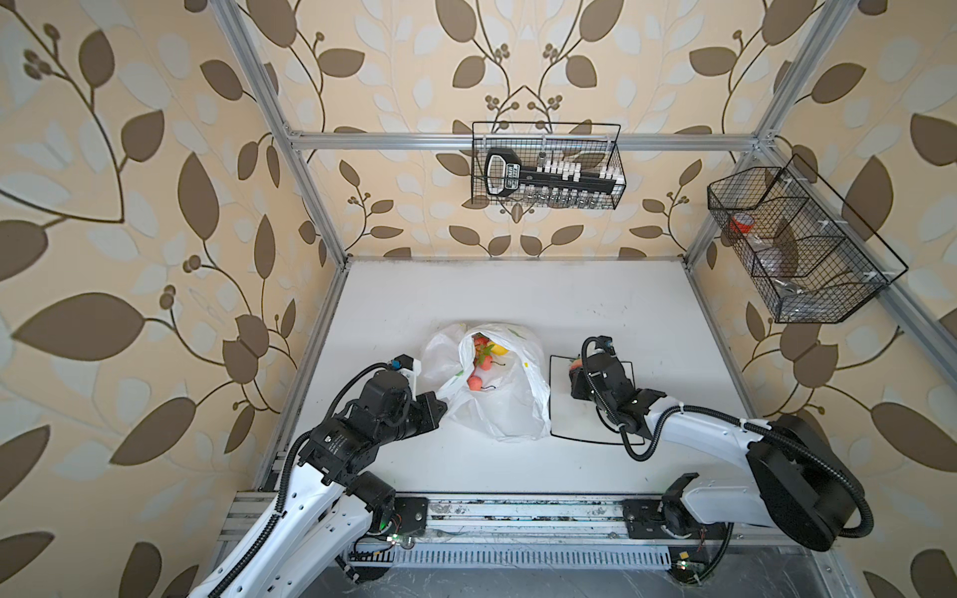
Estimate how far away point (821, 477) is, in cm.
44.5
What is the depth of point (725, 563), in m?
0.700
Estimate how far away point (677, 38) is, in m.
0.778
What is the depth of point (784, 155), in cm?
87.5
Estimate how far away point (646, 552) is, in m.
0.718
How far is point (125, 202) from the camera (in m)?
0.549
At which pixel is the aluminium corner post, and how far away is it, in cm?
(826, 30), 73.9 cm
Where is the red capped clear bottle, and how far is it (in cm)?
(742, 222), 89.3 cm
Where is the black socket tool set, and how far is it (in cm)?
(548, 181), 85.9 cm
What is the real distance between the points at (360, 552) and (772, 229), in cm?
114.3
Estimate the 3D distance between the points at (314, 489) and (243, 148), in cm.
73.3
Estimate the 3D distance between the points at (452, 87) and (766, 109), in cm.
75.4
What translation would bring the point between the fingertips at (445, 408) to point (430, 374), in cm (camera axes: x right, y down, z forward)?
-4.5, -5.0, 8.2
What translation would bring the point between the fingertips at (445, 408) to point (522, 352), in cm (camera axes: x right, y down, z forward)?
15.7, -11.1, 1.5
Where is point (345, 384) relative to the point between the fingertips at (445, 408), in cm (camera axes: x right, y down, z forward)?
-18.3, -6.1, -5.0
